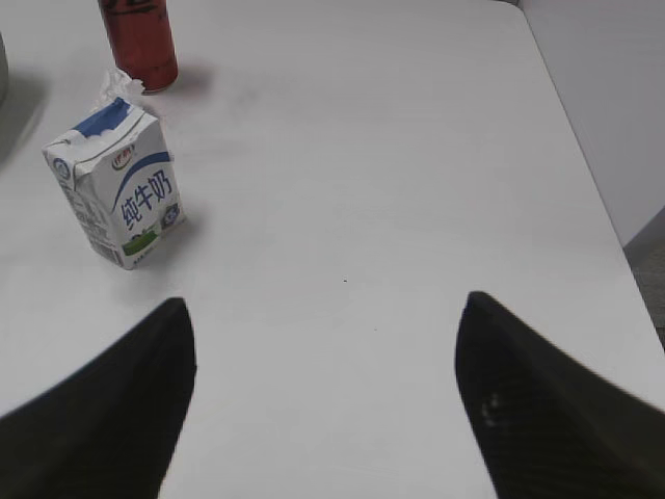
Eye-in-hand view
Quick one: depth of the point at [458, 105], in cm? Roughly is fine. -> 55 cm
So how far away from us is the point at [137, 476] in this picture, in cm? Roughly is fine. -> 9 cm
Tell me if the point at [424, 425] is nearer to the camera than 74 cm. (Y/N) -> Y
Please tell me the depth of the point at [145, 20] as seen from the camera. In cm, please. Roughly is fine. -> 48 cm
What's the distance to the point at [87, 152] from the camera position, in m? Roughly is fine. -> 0.33 m
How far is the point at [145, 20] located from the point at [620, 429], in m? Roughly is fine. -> 0.52 m
